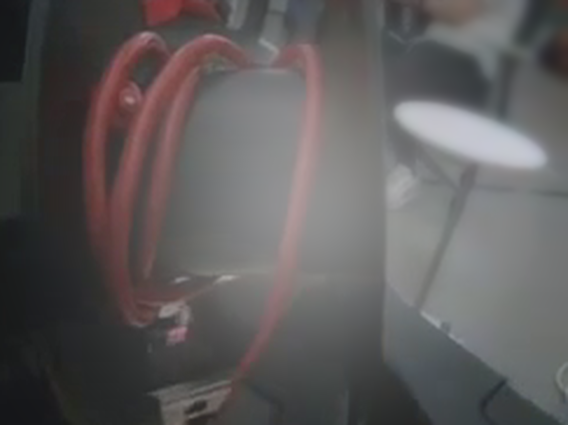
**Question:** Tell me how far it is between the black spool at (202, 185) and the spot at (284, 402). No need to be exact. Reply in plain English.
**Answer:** Measured in 3D, the distance from the black spool at (202, 185) to the spot at (284, 402) is 48 millimeters.

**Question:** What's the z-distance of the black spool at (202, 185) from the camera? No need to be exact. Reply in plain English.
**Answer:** The distance between the lens and the black spool at (202, 185) is 111 millimeters.

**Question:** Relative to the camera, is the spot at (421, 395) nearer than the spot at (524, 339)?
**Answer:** yes

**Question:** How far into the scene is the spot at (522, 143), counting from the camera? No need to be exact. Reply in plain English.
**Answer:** The distance from the camera to the spot at (522, 143) comes out to 1944 millimeters.

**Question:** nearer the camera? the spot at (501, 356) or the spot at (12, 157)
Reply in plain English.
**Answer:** In the depth comparison of the spot at (501, 356) and the spot at (12, 157), the closer one is the spot at (12, 157).

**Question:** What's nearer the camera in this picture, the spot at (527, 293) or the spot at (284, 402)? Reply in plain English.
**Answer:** For the spot at (527, 293) versus the spot at (284, 402), closer to the camera is the spot at (284, 402).

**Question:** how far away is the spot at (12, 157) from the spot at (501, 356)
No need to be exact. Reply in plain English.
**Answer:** Between the spot at (501, 356) and the spot at (12, 157), the distance is 2273 millimeters.

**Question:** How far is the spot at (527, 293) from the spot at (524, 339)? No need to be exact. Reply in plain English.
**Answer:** The spot at (527, 293) and the spot at (524, 339) are 335 millimeters apart.

